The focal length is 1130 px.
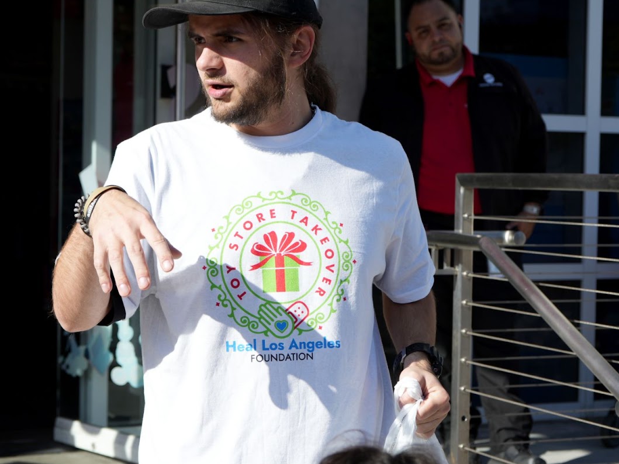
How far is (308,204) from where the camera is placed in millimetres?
1981

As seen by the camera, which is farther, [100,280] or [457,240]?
[457,240]

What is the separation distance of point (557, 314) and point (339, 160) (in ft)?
6.19

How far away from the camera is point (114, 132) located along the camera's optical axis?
5.28 metres

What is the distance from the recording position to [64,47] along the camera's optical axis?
5.40m

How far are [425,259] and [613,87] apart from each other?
183 inches

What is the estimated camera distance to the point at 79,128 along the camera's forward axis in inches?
212

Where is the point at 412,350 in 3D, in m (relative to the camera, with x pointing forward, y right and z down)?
(2.15, 0.19, 0.22)

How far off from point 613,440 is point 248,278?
431 centimetres

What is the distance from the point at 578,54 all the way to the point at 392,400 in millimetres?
4702

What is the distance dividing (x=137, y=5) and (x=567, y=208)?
2676mm

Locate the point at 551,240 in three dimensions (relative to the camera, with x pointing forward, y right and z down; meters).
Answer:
(6.33, 1.34, 0.05)

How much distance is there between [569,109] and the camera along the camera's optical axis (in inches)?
252

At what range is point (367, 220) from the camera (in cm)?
204

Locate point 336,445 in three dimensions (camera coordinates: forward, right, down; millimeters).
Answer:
(1923, 45, 361)

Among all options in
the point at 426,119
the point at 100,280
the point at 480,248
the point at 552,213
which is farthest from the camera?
the point at 552,213

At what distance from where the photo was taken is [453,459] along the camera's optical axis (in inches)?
170

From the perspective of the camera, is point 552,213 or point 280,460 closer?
point 280,460

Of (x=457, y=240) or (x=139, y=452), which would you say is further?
(x=457, y=240)

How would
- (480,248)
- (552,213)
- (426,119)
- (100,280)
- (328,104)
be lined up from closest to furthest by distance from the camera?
(100,280), (328,104), (480,248), (426,119), (552,213)

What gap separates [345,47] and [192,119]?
3138mm

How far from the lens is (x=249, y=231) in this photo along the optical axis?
6.31 feet

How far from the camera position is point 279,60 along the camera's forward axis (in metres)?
2.03
